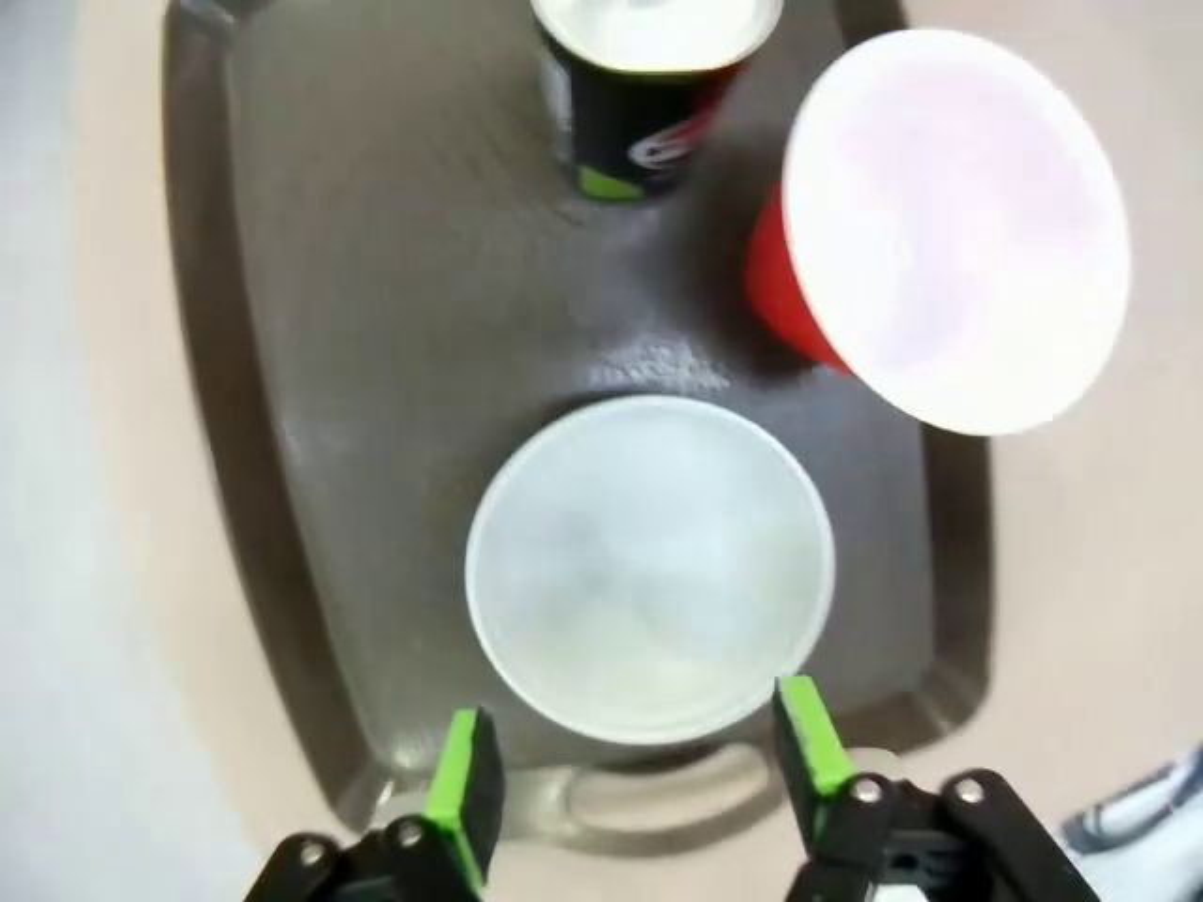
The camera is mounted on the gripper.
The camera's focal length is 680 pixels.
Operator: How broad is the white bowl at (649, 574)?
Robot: Roughly 14.1 cm.
